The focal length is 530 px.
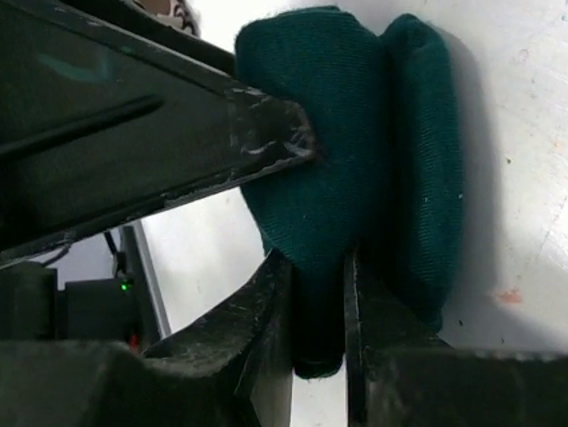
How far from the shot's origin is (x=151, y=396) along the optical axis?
0.140ft

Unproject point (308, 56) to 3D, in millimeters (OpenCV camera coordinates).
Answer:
(6, -38, 125)

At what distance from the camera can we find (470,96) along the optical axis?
0.403 feet

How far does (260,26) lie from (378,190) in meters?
0.050

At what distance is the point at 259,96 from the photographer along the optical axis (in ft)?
0.396

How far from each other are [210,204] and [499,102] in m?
0.235

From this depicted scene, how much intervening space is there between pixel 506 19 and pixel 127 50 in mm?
86

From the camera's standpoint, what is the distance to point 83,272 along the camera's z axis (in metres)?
0.714

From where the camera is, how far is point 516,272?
11.2cm

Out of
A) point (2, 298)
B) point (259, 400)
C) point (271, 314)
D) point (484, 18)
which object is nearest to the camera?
point (259, 400)

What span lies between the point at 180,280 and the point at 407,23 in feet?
1.008

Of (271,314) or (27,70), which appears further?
(27,70)

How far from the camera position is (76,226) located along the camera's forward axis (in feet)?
0.419

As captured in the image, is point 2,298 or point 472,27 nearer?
point 472,27

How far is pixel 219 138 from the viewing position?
0.123 metres

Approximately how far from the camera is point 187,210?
37.9 centimetres

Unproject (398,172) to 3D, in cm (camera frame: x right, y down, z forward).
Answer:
(2.9, -1.0, 13.1)

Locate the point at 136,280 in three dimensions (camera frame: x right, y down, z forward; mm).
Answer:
(-138, 63, 517)

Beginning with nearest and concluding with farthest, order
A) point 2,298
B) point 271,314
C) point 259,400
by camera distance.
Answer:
point 259,400, point 271,314, point 2,298

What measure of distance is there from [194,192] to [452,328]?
0.073 meters

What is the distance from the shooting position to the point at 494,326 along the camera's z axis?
0.390 ft

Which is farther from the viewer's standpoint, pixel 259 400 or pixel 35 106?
pixel 35 106

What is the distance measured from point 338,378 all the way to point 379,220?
0.079 meters
